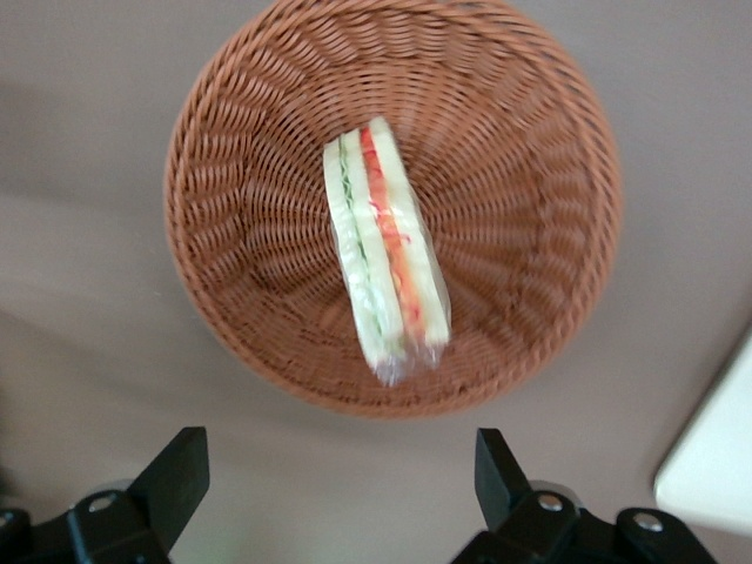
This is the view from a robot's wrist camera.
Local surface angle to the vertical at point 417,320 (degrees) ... 55
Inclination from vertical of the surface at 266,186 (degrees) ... 86
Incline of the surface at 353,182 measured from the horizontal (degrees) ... 45
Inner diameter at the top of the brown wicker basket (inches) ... 11.0
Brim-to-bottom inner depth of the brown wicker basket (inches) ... 1.9
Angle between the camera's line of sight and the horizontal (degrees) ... 66
